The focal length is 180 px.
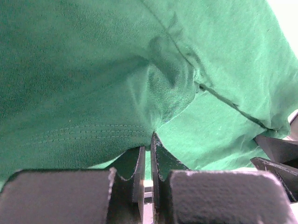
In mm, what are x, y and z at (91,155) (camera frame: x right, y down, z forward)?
(-33, 23, 109)

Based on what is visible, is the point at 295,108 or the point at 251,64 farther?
the point at 295,108

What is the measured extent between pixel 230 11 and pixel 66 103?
0.151m

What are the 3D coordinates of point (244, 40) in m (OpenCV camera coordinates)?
(0.098, -0.075, 0.181)

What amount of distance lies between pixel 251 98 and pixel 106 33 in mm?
219

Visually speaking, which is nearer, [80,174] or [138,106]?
[80,174]

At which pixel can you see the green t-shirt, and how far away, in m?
[93, 70], 0.127 m

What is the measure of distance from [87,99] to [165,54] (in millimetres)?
71

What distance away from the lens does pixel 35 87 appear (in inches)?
4.53

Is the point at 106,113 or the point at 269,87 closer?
the point at 106,113

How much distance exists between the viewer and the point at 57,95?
12.3 cm

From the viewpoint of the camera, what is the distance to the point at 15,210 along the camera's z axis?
30 millimetres

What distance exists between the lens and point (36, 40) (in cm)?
10.2

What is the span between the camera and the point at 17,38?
0.096 metres

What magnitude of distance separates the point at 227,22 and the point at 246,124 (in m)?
0.205

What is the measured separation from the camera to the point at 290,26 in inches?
8.89

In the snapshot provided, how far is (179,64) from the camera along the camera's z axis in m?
0.153

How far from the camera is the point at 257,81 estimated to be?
0.236 metres
